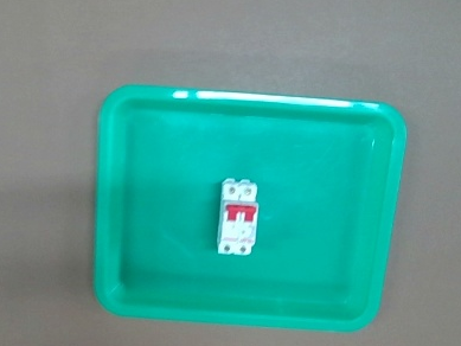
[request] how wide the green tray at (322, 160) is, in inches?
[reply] Close to 13.1 in.
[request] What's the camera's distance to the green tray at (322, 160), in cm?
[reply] Around 52.6 cm.
